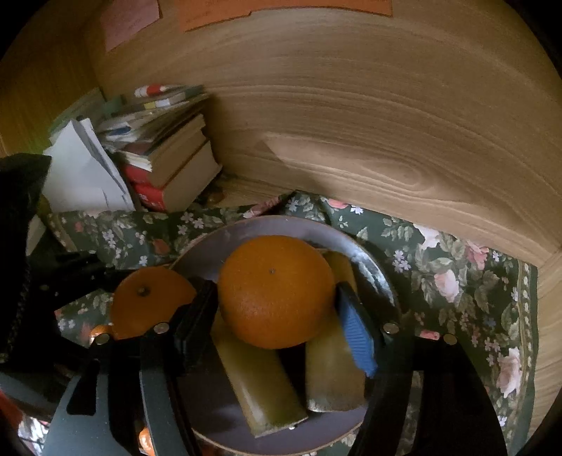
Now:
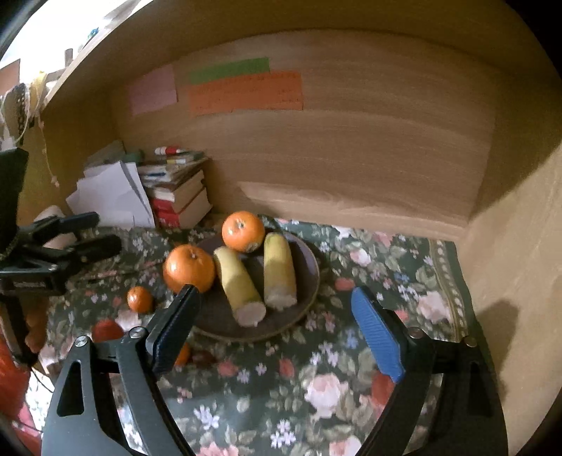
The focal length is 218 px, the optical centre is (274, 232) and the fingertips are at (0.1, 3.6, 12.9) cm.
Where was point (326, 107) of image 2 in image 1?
[435, 21]
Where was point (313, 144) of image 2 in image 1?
[405, 82]
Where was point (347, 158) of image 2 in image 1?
[458, 121]
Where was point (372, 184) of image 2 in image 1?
[483, 172]
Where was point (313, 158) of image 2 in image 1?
[401, 107]
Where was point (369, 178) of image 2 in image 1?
[482, 162]
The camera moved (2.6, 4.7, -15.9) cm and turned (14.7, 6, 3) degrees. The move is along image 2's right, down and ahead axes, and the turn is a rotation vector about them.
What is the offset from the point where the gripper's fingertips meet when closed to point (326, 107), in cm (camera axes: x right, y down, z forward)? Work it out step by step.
Same point in image 1: (435, 21)
Lens distortion: too large to triangulate
Estimated depth ≈ 27.0 cm
Right of the camera ≈ 7.4 cm
Down from the camera ≈ -18.0 cm
Offset = (right, down, depth) - fingertips = (7.4, -18.0, 27.0) - (0.1, 3.6, 12.9) = (7.3, -21.6, 14.1) cm
Is that point where the fingertips would close? no
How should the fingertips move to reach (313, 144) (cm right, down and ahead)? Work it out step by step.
Same point in image 1: (405, 82)
Lens distortion: too large to triangulate
Estimated depth ≈ 31.2 cm
Right of the camera ≈ 6.0 cm
Down from the camera ≈ -13.7 cm
Offset = (right, down, depth) - fingertips = (6.0, -13.7, 31.2) - (0.1, 3.6, 12.9) = (5.9, -17.3, 18.3) cm
Is that point where the fingertips would close? no
